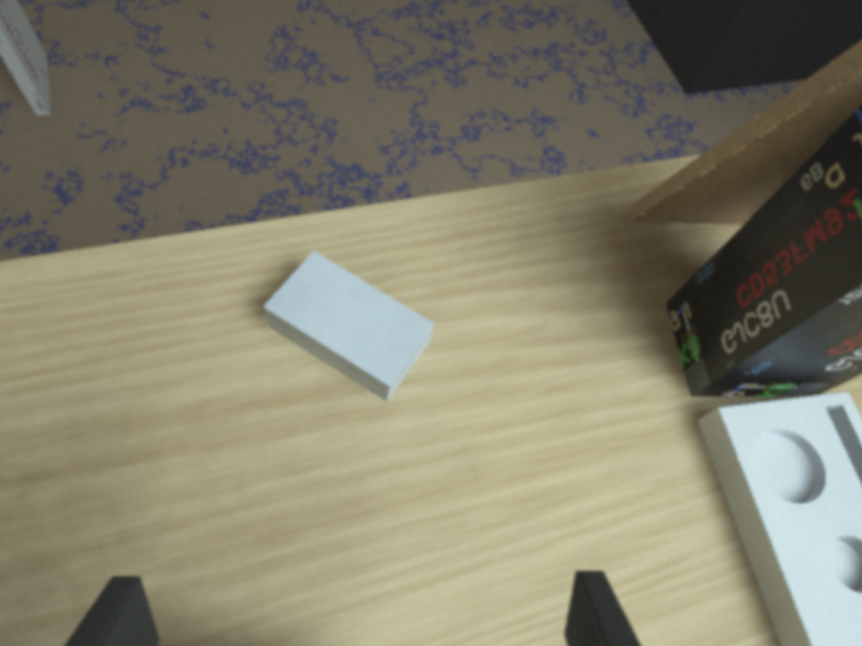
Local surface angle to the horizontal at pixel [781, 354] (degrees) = 90
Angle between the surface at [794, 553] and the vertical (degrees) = 90
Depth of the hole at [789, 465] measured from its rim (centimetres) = 0.7
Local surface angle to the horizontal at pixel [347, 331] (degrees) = 0
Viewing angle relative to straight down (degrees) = 30
